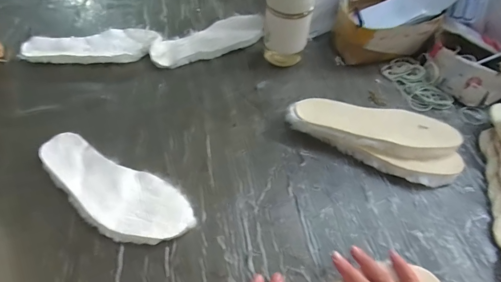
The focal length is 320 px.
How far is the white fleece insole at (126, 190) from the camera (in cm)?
45.3
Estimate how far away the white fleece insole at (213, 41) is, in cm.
65.1
